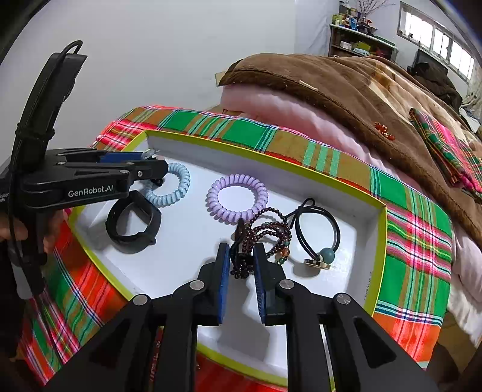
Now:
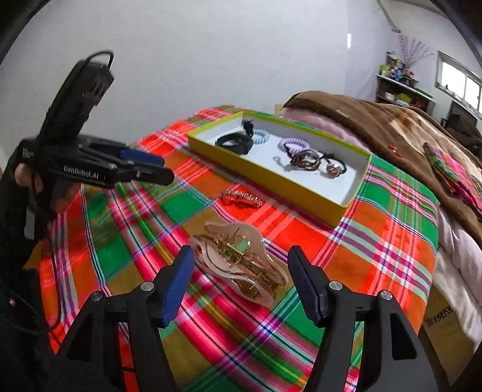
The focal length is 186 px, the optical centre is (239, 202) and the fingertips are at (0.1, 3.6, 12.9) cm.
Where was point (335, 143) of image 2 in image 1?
[310, 179]
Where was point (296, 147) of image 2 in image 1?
[241, 203]
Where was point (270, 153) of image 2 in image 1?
[193, 233]
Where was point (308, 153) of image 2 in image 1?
[266, 226]
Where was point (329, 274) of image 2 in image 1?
out of view
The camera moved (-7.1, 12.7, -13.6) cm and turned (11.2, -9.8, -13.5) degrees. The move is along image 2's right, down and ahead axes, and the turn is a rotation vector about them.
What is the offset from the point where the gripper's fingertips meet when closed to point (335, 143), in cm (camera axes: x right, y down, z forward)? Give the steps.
In image 1: (310, 179)
Lens distortion: too large to triangulate
Estimated depth: about 27.1 cm
Right of the camera: about 16.1 cm
Down from the camera: about -9.8 cm
From the fingertips = (right, down, depth) - fingertips = (16.1, -9.8, 27.1) - (0.1, 3.6, 12.9) = (16.0, -13.4, 14.2) cm
Would closing now pinch that exact spot? no
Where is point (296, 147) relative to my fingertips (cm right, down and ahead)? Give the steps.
In image 1: (241, 203)
Lens distortion: small
Without the rotation = (241, 203) rotated by (-11.2, 9.8, 13.5) degrees = (269, 244)
Disparity in y = 244 - 147 = 97 px
Pixels from centre = 244 - 202 = 42 px
Depth = (focal length * move down - pixels from centre * move ahead) / disparity = (186 * 12.7 - 42 * (-13.6)) / 97 = (2362.2 - (-571.2)) / 97 = 2933.4 / 97 = 30.2 cm
Right of the camera: about 9.8 cm
Down from the camera: about -9.4 cm
From the fingertips = (right, down, depth) - fingertips = (9.8, -9.4, 30.2) - (0.1, 3.6, 12.9) = (9.7, -13.0, 17.3) cm
Would closing now pinch that exact spot? no
